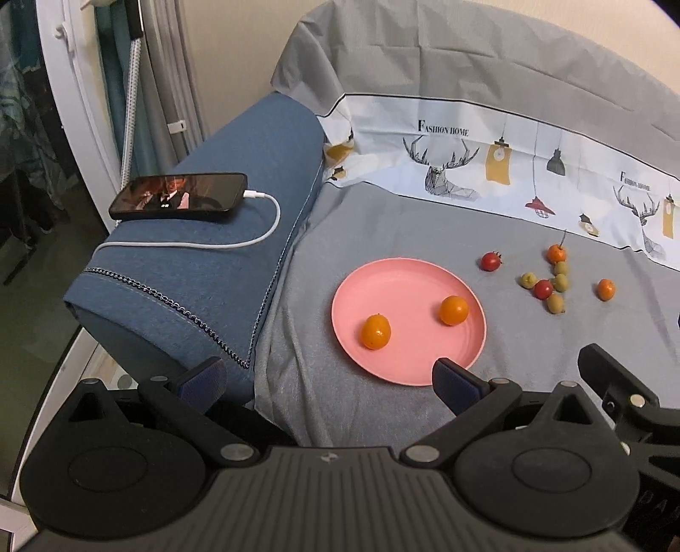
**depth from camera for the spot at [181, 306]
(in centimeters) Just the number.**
24.6

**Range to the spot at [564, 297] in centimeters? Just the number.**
41.9

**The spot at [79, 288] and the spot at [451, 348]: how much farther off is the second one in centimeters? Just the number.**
13.5

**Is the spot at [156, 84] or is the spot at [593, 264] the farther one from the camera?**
spot at [156, 84]

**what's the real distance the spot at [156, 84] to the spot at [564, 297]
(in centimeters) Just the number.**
100.1

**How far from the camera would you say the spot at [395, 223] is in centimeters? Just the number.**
54.2

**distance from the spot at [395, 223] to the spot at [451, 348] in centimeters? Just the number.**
26.0

